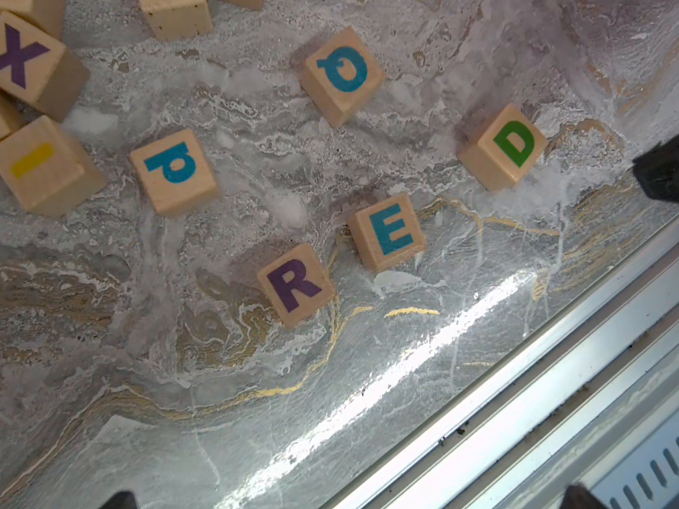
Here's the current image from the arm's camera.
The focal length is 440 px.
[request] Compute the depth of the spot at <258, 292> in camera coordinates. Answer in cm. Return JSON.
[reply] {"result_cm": 24.0}
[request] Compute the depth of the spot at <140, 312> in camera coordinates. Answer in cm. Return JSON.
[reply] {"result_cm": 23.1}
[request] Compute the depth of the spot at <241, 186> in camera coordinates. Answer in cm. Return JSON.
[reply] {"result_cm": 24.0}
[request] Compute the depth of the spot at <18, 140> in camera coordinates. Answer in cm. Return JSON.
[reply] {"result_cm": 19.8}
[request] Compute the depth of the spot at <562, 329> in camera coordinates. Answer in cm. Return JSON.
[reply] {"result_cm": 26.4}
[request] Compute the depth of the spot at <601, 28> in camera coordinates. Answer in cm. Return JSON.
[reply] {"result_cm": 27.3}
